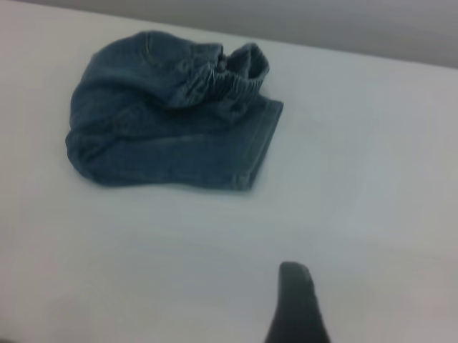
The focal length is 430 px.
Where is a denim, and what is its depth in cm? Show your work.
Location: (167, 110)
Edge pixels: (70, 106), (280, 113)
Size in the image = √((280 − 70)² + (113 − 106)²) = 210 px
Real size ≈ 29.0 cm
Depth = focal length × real size ÷ size in the image = 430 × 29.0 ÷ 210 = 59.4 cm
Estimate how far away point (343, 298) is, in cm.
46.2
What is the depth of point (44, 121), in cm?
61.7
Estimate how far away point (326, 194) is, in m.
0.548
